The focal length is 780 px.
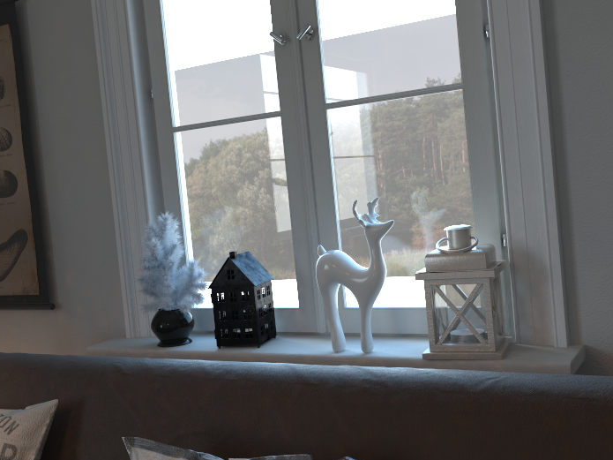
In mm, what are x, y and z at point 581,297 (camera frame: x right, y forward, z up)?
(680, 1967, -166)

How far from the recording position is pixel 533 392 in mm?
1474

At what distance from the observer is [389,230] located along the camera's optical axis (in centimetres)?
224

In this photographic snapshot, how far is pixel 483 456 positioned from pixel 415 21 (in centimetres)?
120

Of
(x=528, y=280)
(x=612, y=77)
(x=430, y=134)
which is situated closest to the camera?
(x=612, y=77)

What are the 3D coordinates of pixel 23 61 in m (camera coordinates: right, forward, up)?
(-1.03, 2.81, 0.61)

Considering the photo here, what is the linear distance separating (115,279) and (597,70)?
1668mm

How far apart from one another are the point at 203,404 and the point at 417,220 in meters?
0.80

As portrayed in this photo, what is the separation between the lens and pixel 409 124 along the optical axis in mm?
2181

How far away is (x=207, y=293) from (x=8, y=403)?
72 centimetres

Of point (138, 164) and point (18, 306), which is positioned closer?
point (138, 164)

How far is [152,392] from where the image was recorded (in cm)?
188

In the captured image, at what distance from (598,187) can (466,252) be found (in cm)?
35

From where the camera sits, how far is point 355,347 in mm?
2173

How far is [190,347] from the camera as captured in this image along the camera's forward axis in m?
2.38

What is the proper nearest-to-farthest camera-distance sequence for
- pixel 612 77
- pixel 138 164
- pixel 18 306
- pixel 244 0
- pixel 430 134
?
pixel 612 77
pixel 430 134
pixel 244 0
pixel 138 164
pixel 18 306

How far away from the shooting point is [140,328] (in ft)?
8.66

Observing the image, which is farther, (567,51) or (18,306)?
(18,306)

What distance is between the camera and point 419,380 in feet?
5.24

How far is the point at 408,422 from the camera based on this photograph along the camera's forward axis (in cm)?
155

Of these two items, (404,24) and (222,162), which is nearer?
(404,24)

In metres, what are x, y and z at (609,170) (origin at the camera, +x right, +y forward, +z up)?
(0.73, 1.91, 0.14)

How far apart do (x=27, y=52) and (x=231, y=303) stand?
1.27m
